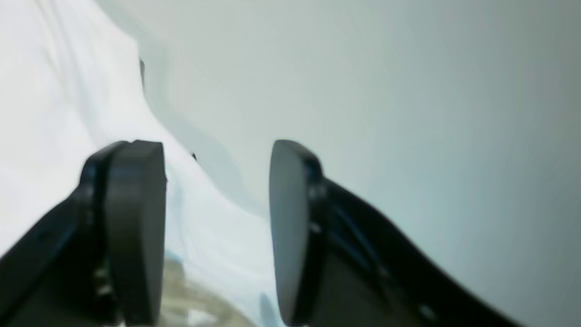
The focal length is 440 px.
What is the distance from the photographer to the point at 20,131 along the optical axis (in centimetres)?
22.2

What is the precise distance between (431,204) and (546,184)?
73mm

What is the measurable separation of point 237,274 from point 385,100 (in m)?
0.15

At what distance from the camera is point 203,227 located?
8.71 inches

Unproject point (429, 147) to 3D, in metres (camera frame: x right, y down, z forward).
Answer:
(0.082, -0.009, 0.276)

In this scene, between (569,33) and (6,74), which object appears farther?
(569,33)

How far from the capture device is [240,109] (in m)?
0.26

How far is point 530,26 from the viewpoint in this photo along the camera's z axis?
33.5cm

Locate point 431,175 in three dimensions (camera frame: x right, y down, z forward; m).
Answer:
(0.080, 0.008, 0.266)

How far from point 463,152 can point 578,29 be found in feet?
0.46

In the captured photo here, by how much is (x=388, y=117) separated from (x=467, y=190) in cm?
6.2

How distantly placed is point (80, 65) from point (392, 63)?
19.7 centimetres

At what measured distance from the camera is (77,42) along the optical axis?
258 millimetres

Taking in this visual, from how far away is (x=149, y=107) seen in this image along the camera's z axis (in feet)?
0.81

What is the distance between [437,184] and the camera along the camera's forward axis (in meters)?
0.26

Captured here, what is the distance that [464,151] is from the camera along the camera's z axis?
0.917 feet

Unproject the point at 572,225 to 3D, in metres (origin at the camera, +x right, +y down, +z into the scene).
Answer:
(0.157, 0.036, 0.264)

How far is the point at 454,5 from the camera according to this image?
1.109 feet

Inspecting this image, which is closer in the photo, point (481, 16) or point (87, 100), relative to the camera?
point (87, 100)

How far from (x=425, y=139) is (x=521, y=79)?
0.290 ft
